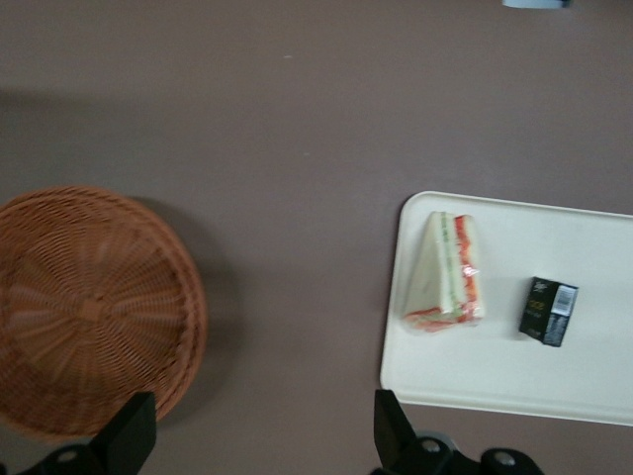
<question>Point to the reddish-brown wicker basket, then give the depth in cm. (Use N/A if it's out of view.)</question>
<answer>(89, 308), 45.9 cm</answer>
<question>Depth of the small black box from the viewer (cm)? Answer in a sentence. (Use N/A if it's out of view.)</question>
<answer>The camera sees the small black box at a depth of 42.5 cm.</answer>
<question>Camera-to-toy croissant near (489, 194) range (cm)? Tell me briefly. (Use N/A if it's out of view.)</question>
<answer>N/A</answer>
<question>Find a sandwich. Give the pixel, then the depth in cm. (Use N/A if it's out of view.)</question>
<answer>(445, 272), 42.0 cm</answer>
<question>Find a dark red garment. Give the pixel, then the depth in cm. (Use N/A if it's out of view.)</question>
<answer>N/A</answer>
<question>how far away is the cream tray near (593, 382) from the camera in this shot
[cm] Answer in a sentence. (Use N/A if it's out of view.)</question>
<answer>Judging by eye, the cream tray near (593, 382) is 48.3 cm from the camera.</answer>
